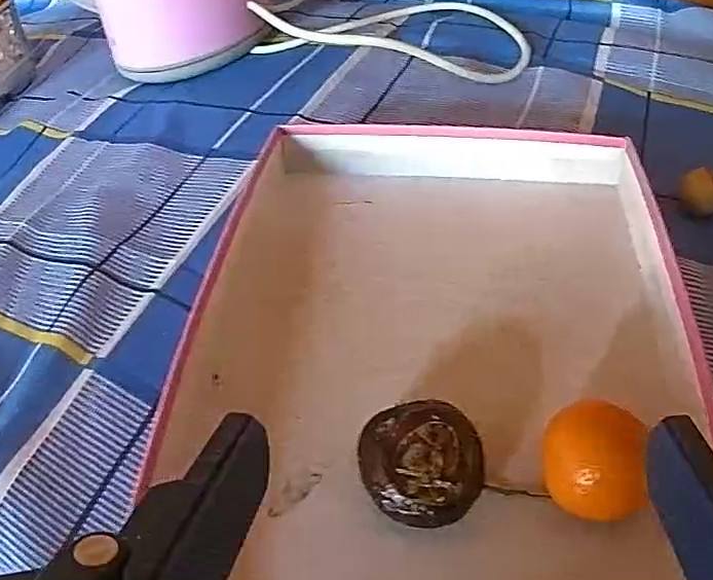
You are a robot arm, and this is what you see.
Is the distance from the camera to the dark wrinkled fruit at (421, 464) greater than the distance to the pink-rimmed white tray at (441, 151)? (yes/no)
no
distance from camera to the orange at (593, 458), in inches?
roughly 6.9 inches
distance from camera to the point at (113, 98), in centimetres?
roughly 44.9 centimetres
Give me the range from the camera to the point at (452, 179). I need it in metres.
roughly 0.325 metres
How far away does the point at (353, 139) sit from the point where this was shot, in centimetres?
roughly 32.3 centimetres
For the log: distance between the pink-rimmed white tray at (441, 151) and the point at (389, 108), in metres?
roughly 0.088 metres
